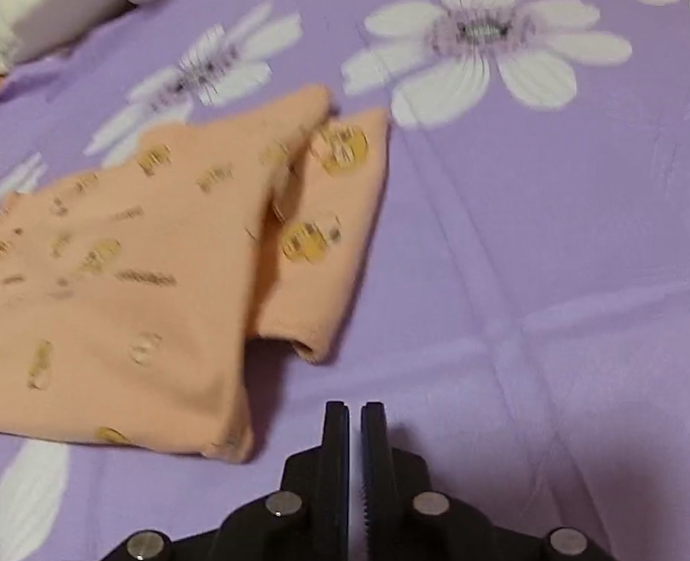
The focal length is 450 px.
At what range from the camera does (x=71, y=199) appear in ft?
1.02

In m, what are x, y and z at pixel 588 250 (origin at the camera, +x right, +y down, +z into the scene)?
(0.097, -0.013, 0.159)

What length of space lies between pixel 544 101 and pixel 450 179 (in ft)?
0.30

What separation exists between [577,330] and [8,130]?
789mm

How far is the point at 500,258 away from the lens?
0.17 m

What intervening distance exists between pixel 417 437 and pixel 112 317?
14.1 centimetres

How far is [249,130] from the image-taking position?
10.56 inches

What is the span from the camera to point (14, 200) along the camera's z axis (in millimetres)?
357

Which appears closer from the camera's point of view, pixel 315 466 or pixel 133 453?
pixel 315 466

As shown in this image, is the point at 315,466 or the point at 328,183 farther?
the point at 328,183

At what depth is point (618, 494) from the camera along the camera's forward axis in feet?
0.34

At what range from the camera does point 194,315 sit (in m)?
0.17

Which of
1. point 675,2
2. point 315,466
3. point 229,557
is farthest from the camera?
point 675,2

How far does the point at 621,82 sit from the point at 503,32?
11.3cm

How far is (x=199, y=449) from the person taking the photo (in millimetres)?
143

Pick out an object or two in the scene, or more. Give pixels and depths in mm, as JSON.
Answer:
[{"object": "bed", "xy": [605, 280], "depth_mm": 149}, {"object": "part-folded peach printed garment", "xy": [120, 294], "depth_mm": 192}]

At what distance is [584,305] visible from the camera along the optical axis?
14.5 cm

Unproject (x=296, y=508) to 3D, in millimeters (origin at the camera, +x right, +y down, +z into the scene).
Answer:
(-9, 43, 75)
